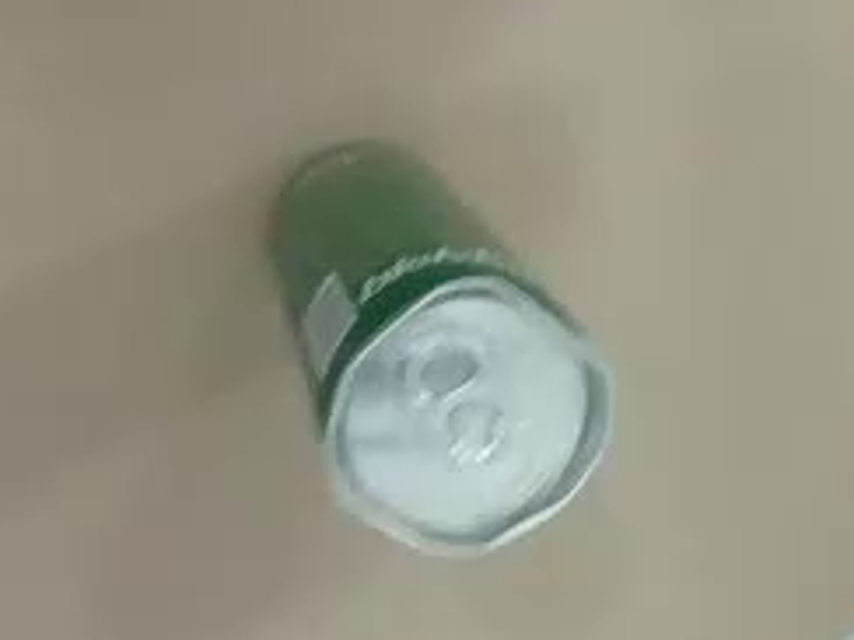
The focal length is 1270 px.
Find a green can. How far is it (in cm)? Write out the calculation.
Position in the image: (456, 382)
Endpoints: (322, 437), (512, 261)
Size in pixels = √((512 − 322)² + (437 − 261)²) = 259 px
True size ≈ 4.6 cm
Distance from the camera = focal length × true size ÷ size in pixels = 1270 × 4.6 ÷ 259 = 22.6 cm
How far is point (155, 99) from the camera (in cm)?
31.8
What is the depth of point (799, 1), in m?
0.34
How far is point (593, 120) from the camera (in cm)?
34.2
